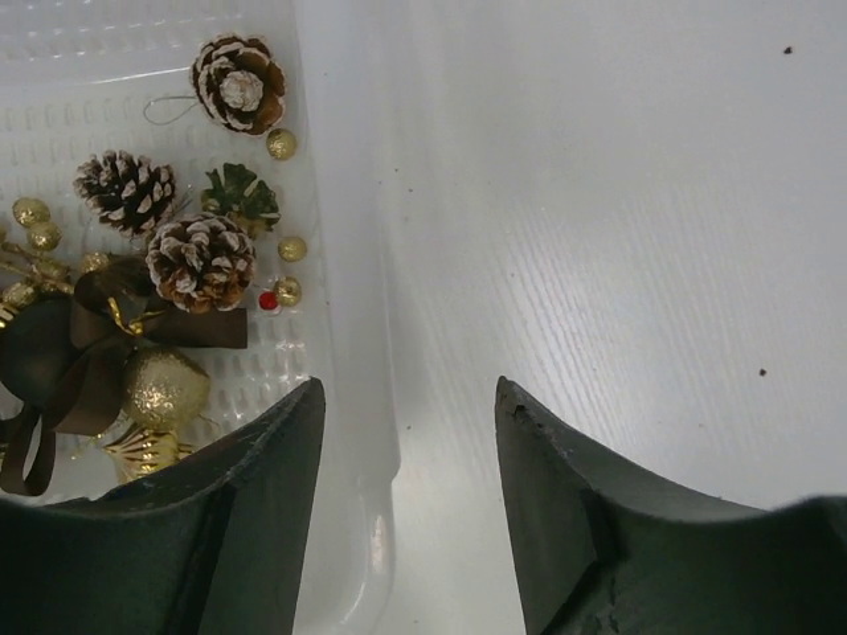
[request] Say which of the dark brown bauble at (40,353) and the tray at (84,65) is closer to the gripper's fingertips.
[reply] the dark brown bauble
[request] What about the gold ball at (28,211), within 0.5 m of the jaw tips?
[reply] yes
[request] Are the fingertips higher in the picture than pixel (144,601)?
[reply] yes
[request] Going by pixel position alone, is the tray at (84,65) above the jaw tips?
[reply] yes
